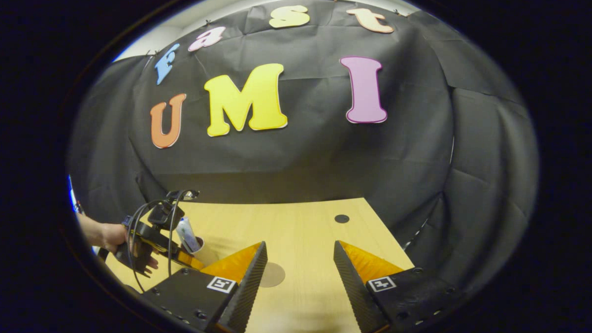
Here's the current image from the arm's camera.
[request] Which is nearer to the camera, would you say: the spot at (249, 197) or the spot at (244, 106)?
a. the spot at (249, 197) b. the spot at (244, 106)
[reply] b. the spot at (244, 106)
[request] Which would the camera see as farther away: the spot at (192, 119) or the spot at (379, 111)?
a. the spot at (192, 119) b. the spot at (379, 111)
[reply] a. the spot at (192, 119)
[request] what depth is the spot at (231, 174) at
a. 32 cm b. 125 cm c. 245 cm d. 64 cm
[reply] d. 64 cm
[request] Let me know the depth of the spot at (217, 82).
a. 27 cm b. 13 cm c. 54 cm
[reply] c. 54 cm
[request] At what distance from the camera does the spot at (325, 134) appear?
a. 27 cm b. 56 cm
[reply] b. 56 cm
